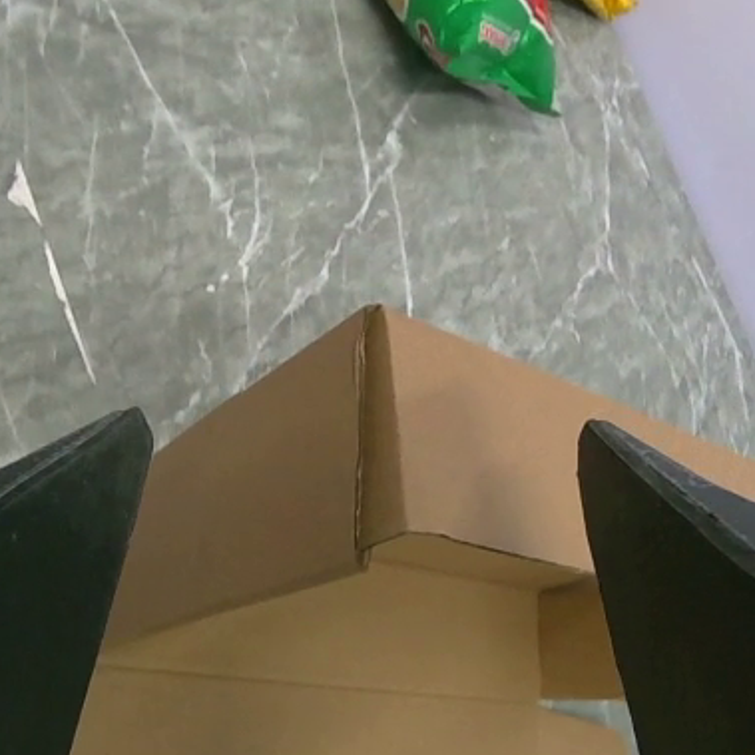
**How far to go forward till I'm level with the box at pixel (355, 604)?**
approx. 5.5 cm

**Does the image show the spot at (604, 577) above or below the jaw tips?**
below

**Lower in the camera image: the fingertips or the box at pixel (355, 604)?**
the box at pixel (355, 604)

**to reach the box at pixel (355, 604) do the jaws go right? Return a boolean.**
false

